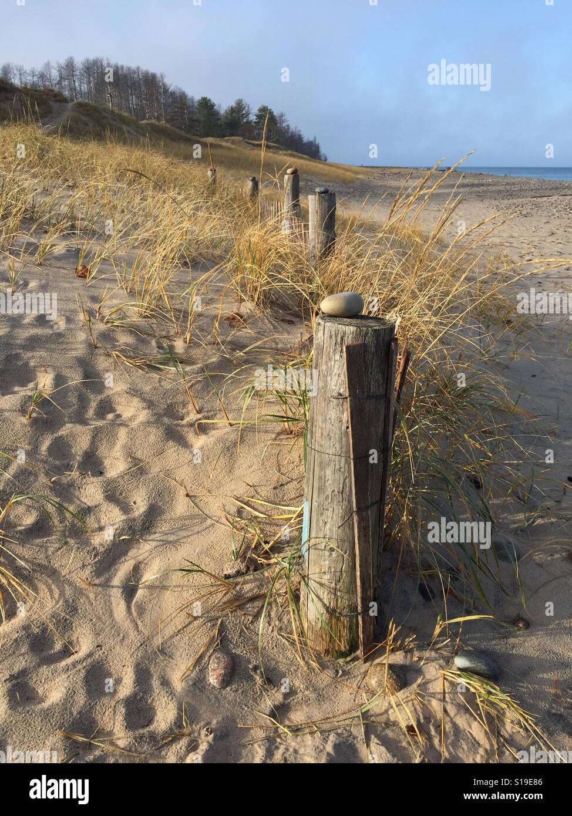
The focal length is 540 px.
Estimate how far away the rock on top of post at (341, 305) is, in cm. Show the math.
Endpoints: (320, 305), (364, 305)
Real size ≈ 14.8 cm
Size in pixels = 364 - 320 = 44 px
Distance = focal length * real size / size in pixels = 540 * 14.8 / 44 = 181.6 cm
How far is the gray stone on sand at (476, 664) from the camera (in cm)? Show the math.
Endpoints: (453, 657), (499, 671)
Real size ≈ 17.4 cm
Size in pixels = sqrt((499 - 453)^2 + (671 - 657)^2) = 48 px
Distance = focal length * real size / size in pixels = 540 * 17.4 / 48 = 195.8 cm
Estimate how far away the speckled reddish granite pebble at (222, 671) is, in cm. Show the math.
Endpoints: (222, 650), (218, 689)
Real size ≈ 14.6 cm
Size in pixels = sqrt((222 - 218)^2 + (689 - 650)^2) = 39 px
Distance = focal length * real size / size in pixels = 540 * 14.6 / 39 = 202.2 cm
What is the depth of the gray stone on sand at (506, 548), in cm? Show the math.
Endpoints: (493, 550), (519, 550)
Real size ≈ 12.3 cm
Size in pixels = 519 - 493 = 26 px
Distance = focal length * real size / size in pixels = 540 * 12.3 / 26 = 255.5 cm
